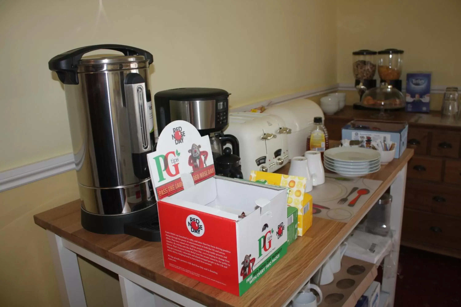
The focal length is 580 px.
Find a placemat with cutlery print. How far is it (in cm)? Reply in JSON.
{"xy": [341, 196], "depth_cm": 187.8}
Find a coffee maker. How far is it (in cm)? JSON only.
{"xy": [110, 136], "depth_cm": 156.7}
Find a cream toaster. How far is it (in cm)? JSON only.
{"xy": [259, 141], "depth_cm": 195.9}
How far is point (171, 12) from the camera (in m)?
2.103
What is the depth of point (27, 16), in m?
1.691
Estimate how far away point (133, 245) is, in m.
1.592
